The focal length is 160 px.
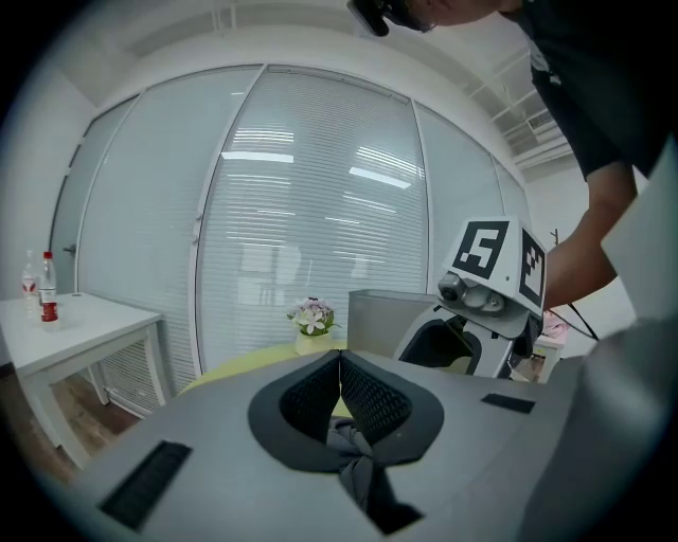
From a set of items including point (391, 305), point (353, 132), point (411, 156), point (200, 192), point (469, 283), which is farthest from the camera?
point (411, 156)

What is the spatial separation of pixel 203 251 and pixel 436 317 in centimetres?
76.6

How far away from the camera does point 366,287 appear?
0.704m

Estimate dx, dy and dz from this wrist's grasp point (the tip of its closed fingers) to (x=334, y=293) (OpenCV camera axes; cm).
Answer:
(-2.9, 3.9, 55.9)

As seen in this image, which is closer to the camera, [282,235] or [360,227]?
[282,235]

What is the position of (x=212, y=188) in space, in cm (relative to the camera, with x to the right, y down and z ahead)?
(-53.7, -35.3, 53.0)

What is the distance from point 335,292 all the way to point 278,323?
0.269 meters

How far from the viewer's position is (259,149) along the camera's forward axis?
578 mm

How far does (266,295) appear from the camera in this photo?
1.973ft

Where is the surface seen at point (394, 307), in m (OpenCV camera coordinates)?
(0.104, 0.067, 0.287)

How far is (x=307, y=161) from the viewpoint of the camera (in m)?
0.636

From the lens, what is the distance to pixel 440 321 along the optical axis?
0.167 m

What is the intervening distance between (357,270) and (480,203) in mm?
794

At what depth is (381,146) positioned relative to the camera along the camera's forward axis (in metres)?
0.732

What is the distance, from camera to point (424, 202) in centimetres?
78.9

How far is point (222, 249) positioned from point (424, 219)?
974mm

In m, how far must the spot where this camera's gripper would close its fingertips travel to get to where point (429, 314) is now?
0.128

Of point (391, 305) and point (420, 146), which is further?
point (420, 146)

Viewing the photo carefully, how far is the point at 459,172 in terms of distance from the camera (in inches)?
28.99

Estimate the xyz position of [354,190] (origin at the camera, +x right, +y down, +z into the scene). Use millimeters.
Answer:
(70, -379, 691)

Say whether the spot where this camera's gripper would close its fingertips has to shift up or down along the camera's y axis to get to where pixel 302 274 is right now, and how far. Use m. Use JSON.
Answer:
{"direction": "up", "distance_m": 0.042}

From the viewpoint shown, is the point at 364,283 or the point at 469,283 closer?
the point at 469,283

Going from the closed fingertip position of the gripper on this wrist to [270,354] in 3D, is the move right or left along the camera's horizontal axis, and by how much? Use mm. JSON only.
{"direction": "left", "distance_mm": 230}

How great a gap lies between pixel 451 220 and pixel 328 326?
84.0 cm

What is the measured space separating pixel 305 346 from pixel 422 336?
1.349 ft

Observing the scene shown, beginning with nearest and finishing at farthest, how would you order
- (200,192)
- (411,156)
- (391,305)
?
(391,305) → (200,192) → (411,156)

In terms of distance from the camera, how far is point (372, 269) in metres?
0.713
